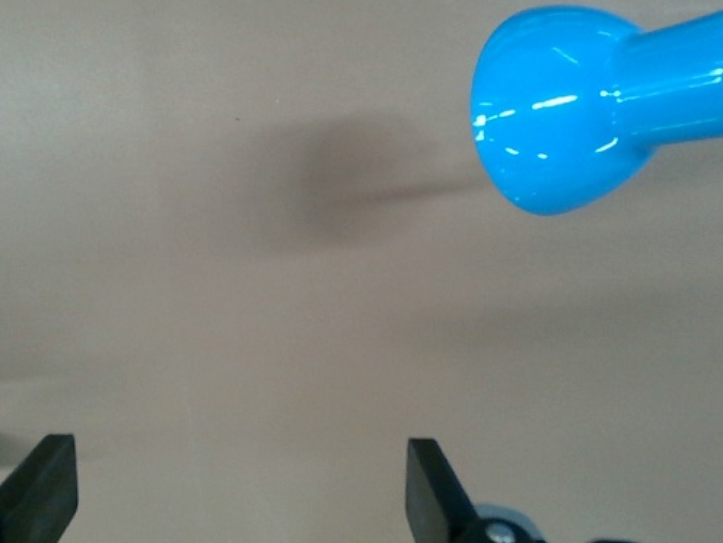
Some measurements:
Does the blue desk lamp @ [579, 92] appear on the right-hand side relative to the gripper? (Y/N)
Y
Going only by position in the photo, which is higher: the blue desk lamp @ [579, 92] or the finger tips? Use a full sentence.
In the photo, the blue desk lamp @ [579, 92] appears higher than the finger tips.
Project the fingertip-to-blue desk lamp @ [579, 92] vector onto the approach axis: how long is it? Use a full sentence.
Looking down the gripper's axis, the fingertips are behind the blue desk lamp @ [579, 92] by 0.124 m.
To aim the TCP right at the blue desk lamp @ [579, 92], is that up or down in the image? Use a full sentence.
Seen from the hand camera, aiming at the blue desk lamp @ [579, 92] calls for a shift up.
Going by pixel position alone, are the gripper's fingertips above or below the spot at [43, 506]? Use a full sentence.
In the image, the gripper's fingertips are above the spot at [43, 506].
